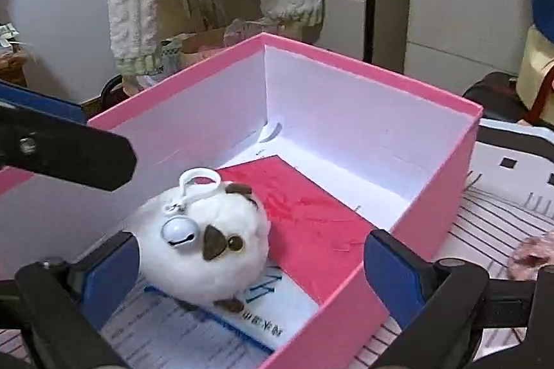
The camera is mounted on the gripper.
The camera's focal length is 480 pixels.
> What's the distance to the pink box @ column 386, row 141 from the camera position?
37.6 centimetres
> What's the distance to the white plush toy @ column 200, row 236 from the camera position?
26.2 centimetres
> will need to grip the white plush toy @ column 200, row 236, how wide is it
8.2 centimetres
